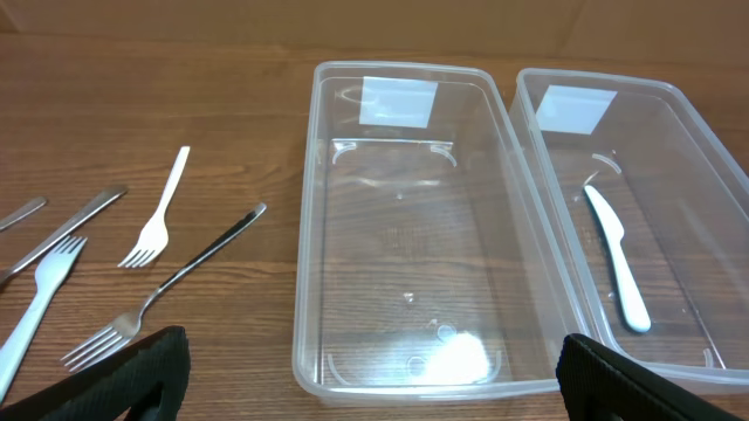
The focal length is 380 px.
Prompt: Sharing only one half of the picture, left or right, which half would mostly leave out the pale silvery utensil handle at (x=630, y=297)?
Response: left

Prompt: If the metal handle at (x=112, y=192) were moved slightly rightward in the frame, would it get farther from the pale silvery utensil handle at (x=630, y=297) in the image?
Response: no

